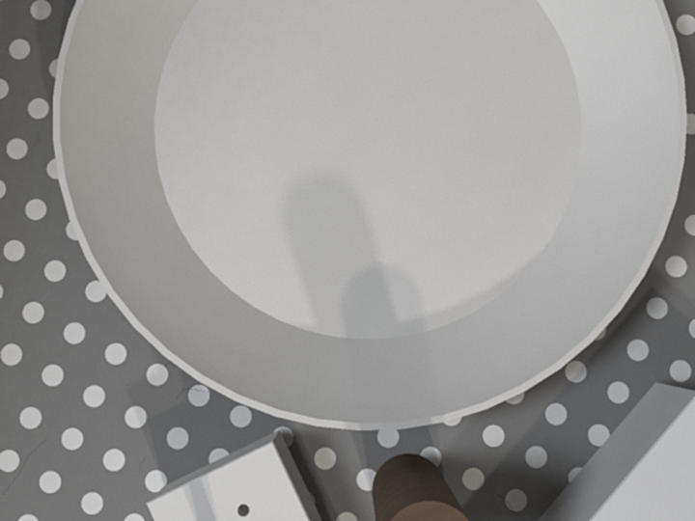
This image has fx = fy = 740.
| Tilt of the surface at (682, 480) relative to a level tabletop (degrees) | 0 |
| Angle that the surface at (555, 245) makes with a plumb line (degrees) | 55 |
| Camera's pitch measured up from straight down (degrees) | 4 |
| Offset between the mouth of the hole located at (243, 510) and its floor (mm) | 5 |
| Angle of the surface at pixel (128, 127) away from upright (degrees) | 54 |
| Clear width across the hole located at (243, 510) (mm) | 4 |
